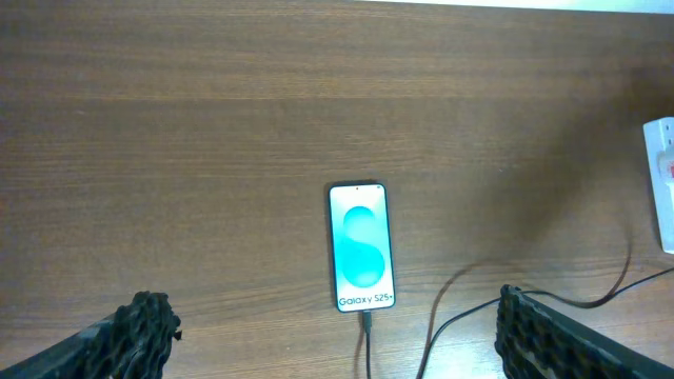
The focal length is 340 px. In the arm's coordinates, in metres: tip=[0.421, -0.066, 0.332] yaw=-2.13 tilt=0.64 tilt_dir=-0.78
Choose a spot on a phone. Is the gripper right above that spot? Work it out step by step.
Phone: at (356, 200)
Going straight down, the gripper lands at: (292, 260)
Offset right in the image: about 0.079 m
Offset up in the image: about 0.077 m
Image right, in the arm's axes = (cos(yaw), sin(yaw)) = (cos(-2.13), sin(-2.13)) = (-0.531, -0.848)
Image up, in the arm's axes = (-sin(yaw), cos(yaw)) = (0.848, -0.531)
Move = offset right * image right + offset up * image up = 0.079 * (-0.531, -0.848) + 0.077 * (0.848, -0.531) = (0.023, -0.108) m
Goal = tip + move = (0.421, -0.066) + (0.023, -0.108) = (0.444, -0.174) m
Distance to move = sqrt(0.023^2 + (-0.108)^2) = 0.110 m
Lined up (within 0.02 m)? 0.110 >= 0.02, so no
